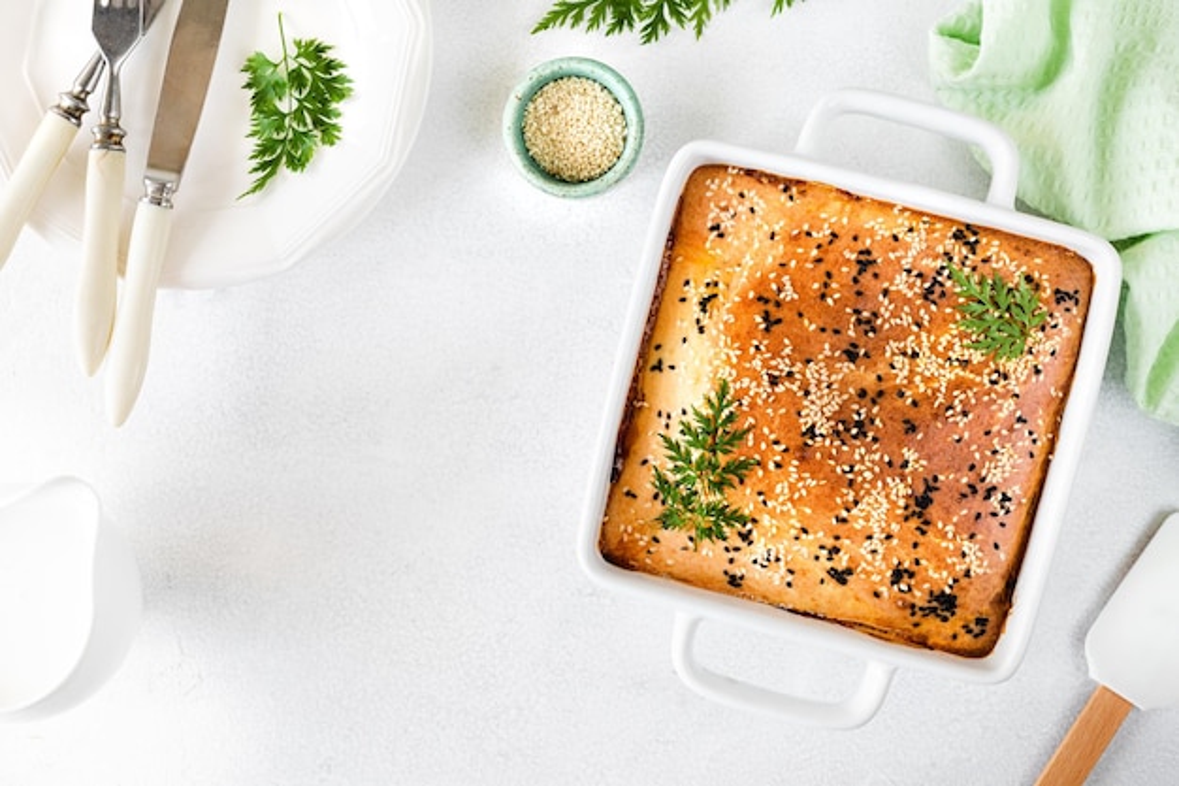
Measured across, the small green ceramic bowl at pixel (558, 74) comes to 6.7 centimeters.
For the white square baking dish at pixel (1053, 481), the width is 21.2 centimeters.
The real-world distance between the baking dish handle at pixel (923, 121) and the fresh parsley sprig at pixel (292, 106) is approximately 29.7 centimeters.
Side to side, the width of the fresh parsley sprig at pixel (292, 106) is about 4.8 centimeters.
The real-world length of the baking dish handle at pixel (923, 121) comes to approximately 9.5 centimeters.
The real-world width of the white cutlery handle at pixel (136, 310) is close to 1.6 centimeters.
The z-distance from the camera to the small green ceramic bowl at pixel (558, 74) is 87.4 centimeters.
